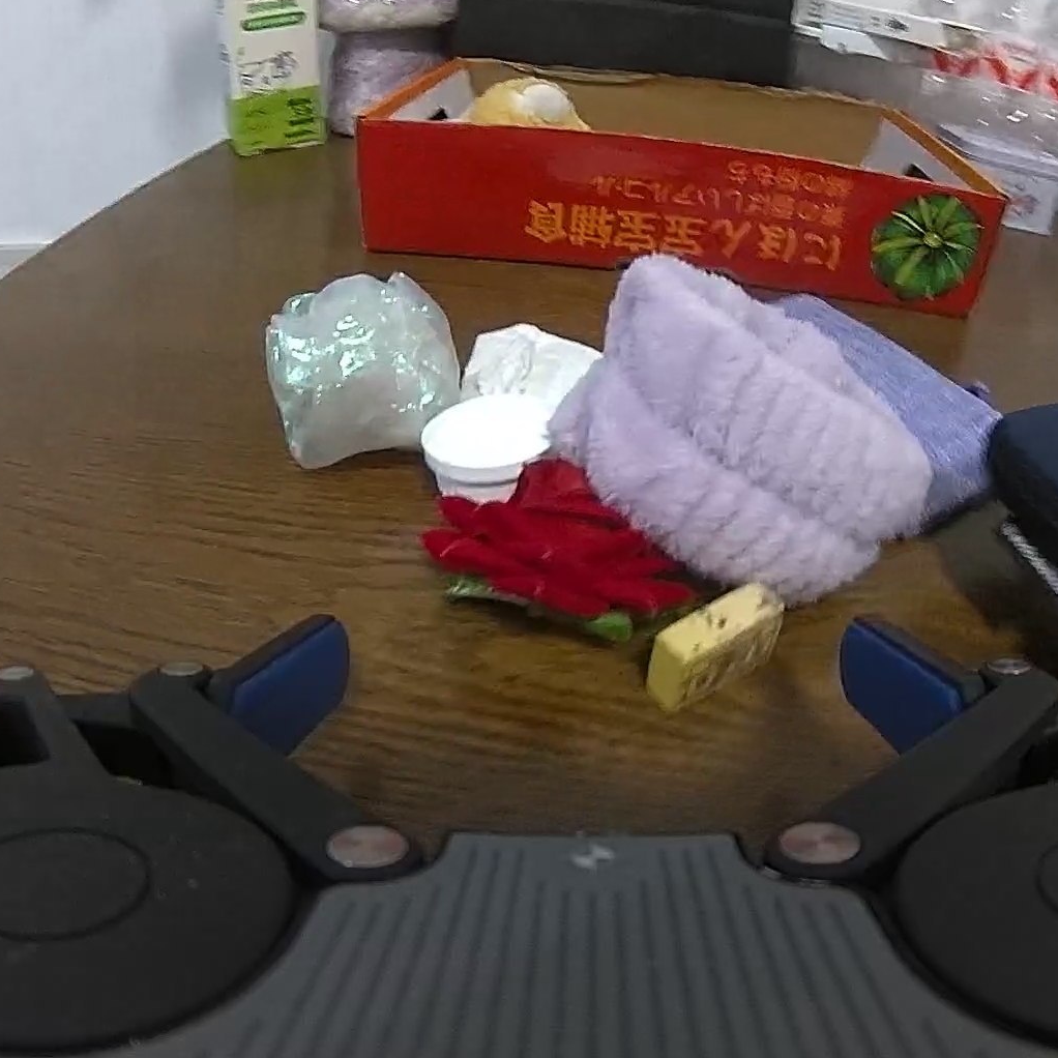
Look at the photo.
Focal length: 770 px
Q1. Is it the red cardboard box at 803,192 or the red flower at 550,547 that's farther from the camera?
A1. the red cardboard box

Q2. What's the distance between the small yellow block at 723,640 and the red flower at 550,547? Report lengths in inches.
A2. 1.7 inches

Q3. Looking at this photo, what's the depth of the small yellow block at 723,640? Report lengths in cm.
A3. 16.5 centimetres

